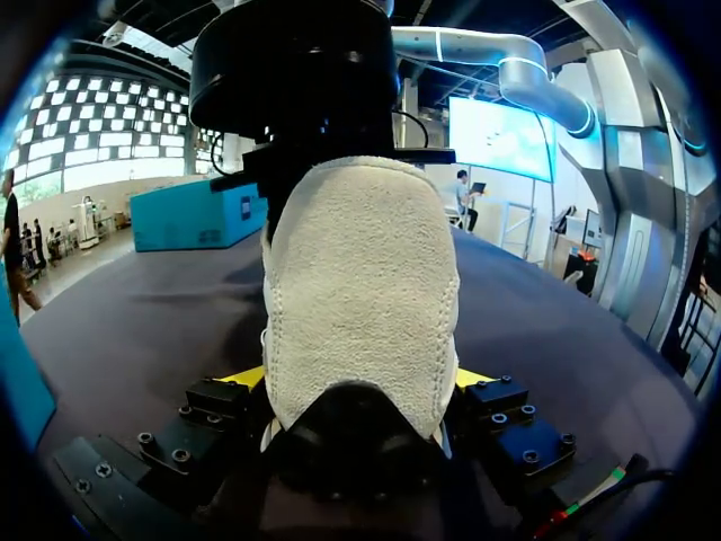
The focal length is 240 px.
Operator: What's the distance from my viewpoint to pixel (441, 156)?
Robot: approximately 0.109 meters
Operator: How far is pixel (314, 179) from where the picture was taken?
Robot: approximately 0.083 meters
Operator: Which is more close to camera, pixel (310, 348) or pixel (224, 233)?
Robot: pixel (310, 348)
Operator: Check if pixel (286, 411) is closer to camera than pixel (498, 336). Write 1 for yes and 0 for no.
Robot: 1
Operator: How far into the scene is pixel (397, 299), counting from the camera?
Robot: approximately 0.076 meters
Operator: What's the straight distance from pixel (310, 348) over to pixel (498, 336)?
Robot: approximately 0.186 meters
